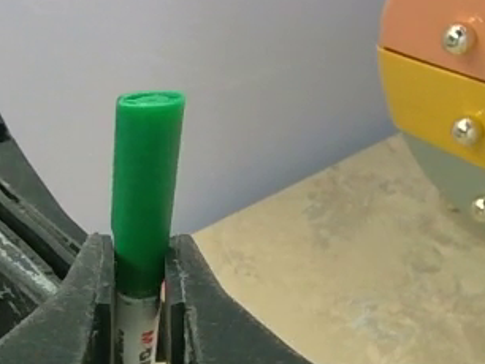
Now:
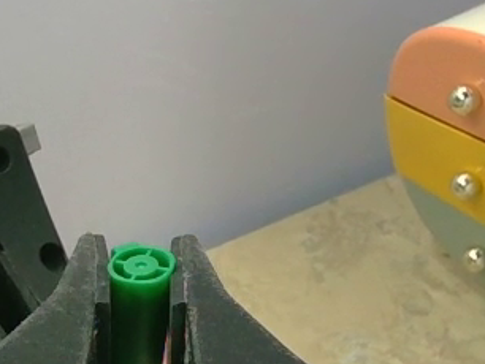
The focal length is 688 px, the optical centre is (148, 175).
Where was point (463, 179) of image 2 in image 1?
[464, 124]
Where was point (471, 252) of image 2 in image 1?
[478, 201]
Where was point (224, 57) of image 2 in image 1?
[210, 25]
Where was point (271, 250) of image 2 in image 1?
[274, 220]
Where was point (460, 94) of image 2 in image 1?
[453, 33]
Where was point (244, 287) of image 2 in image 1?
[248, 259]
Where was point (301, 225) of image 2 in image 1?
[303, 192]
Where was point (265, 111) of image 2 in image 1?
[257, 78]
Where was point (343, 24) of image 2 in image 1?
out of view
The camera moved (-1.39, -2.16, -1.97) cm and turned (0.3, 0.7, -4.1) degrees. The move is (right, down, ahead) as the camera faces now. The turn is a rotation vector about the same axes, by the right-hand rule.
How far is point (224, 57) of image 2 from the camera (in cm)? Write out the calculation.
Match in image 1: (210, 25)
Lens distortion: small
With the camera's turn undone = (210, 25) rotated by (-0.3, -0.7, 4.1) degrees = (212, 33)
Shift in y = 33 − 57 = -24 px
Pixels from centre = 33 − 175 = -142 px
Depth = (focal length × move down − pixels from centre × move ahead) / shift = (688 × (-2.16) − (-142) × (-1.97)) / (-24) = (-1486.08 − 279.74) / (-24) = -1765.82 / (-24) = 73.6 cm
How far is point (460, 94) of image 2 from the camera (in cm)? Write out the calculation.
Match in image 1: (453, 33)
Lens distortion: small
With the camera's turn undone = (453, 33) rotated by (-0.3, -0.7, 4.1) degrees = (452, 59)
Shift in y = 59 − 94 = -35 px
Pixels from centre = 59 − 175 = -116 px
Depth = (focal length × move down − pixels from centre × move ahead) / shift = (688 × (-2.16) − (-116) × (-1.97)) / (-35) = (-1486.08 − 228.52) / (-35) = -1714.6 / (-35) = 49.0 cm
